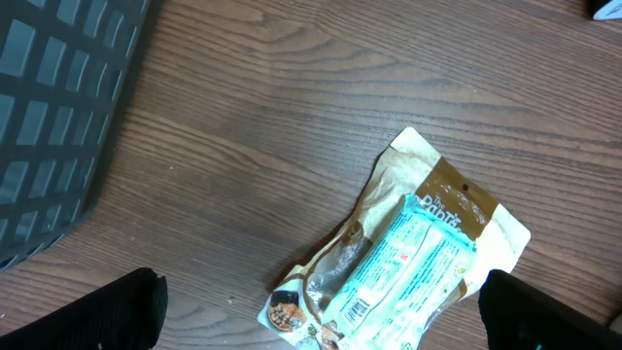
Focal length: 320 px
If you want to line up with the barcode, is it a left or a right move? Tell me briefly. To reach the barcode, the hand has to go right.
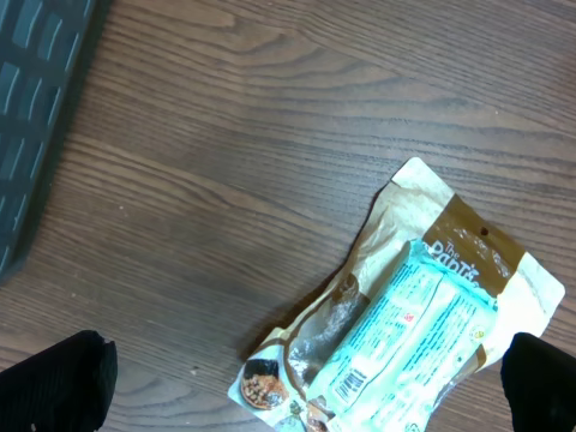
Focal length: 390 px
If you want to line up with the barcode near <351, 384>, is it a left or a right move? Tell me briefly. To reach the barcode near <351, 384>, the hand has to go right.
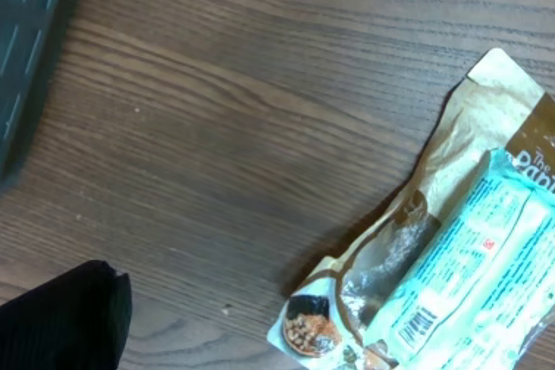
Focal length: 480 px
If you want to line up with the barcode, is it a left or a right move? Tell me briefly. To reach the barcode, the hand has to go right.
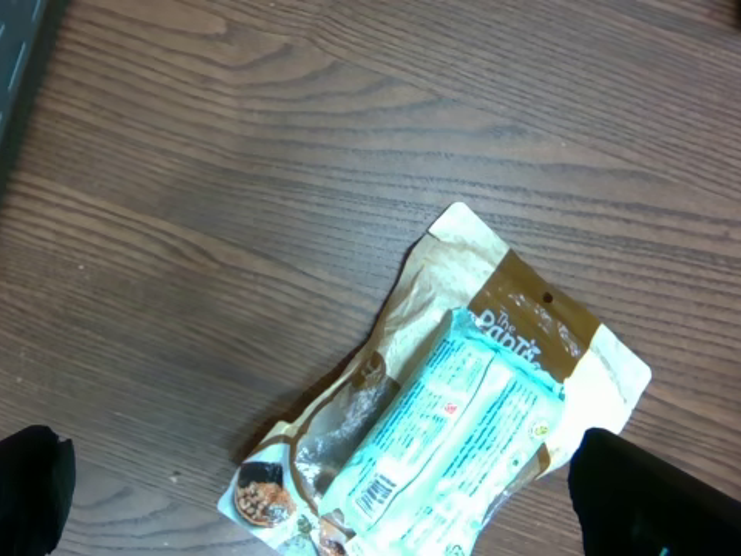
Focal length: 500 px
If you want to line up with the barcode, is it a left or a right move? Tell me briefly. To reach the barcode, the hand has to go right.
